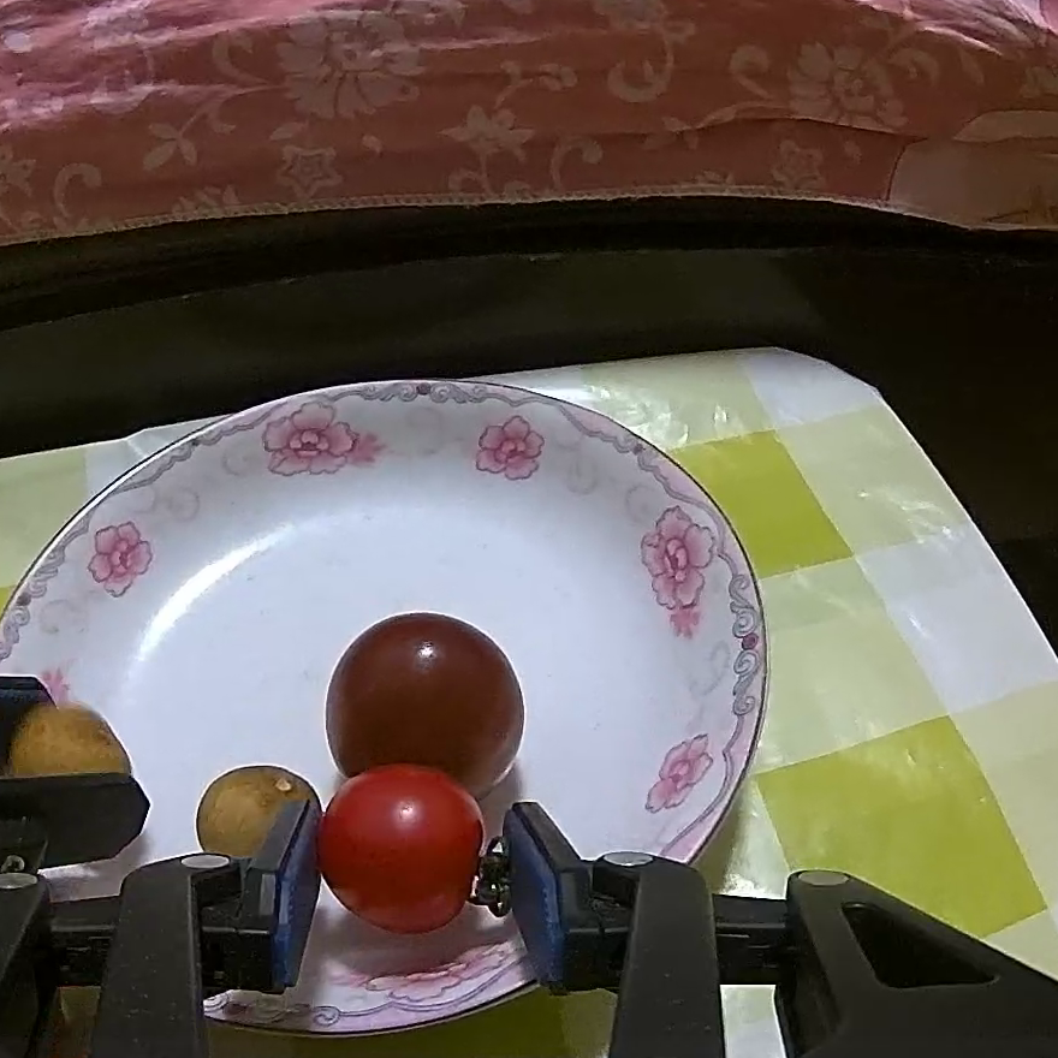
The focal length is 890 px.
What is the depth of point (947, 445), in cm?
31.7
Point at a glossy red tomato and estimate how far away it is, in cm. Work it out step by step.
Pixel: (402, 845)
Opposite edges: (378, 928), (420, 766)
Size in the image = sqrt((420 - 378)^2 + (928 - 766)^2) = 167 px
True size: about 2.7 cm
Distance = focal length * true size / size in the image = 890 * 2.7 / 167 = 14.4 cm
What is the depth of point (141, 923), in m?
0.08
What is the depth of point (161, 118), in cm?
24.4
